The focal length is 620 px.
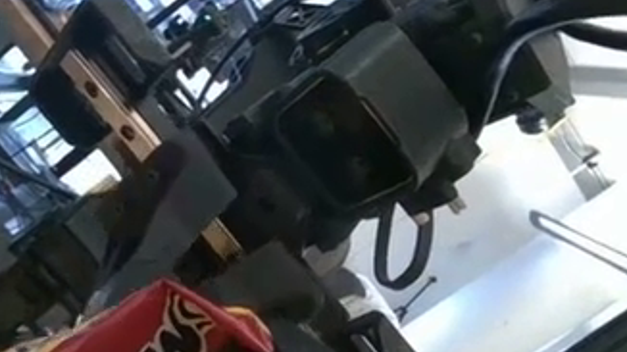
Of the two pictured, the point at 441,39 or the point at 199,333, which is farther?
the point at 441,39

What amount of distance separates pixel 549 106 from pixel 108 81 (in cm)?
16.6

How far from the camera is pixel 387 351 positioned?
0.219 meters

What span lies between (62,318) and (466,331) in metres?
3.889

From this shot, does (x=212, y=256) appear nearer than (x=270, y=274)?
No

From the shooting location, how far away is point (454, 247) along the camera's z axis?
4.474 metres

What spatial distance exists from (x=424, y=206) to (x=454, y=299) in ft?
13.929

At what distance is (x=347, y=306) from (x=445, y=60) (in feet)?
0.321

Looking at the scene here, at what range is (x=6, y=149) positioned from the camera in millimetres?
2620

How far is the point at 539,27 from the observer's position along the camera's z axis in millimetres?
233

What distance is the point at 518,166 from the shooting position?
4540mm

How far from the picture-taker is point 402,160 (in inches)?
7.98

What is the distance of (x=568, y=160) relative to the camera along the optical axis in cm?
453.4

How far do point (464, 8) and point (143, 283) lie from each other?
153 millimetres

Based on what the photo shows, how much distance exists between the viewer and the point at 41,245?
0.471 m

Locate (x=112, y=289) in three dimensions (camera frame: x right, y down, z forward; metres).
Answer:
(-0.059, 0.033, 0.176)

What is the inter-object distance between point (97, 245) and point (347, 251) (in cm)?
29.5

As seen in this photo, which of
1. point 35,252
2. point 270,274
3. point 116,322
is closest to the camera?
point 116,322

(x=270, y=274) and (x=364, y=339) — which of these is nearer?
(x=270, y=274)

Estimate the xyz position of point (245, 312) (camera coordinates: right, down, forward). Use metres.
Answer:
(-0.011, 0.022, 0.098)

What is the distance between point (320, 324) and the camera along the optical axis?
0.224m

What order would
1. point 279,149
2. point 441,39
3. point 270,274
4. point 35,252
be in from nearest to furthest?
point 270,274 → point 279,149 → point 441,39 → point 35,252

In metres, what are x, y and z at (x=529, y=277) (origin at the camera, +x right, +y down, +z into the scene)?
(1.383, 0.674, 4.251)
